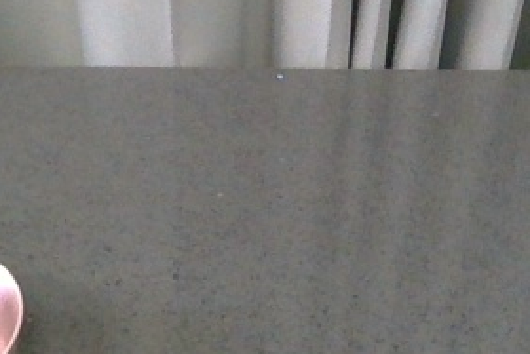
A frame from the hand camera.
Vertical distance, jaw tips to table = 9.2in.
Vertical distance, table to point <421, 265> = 0.0in.
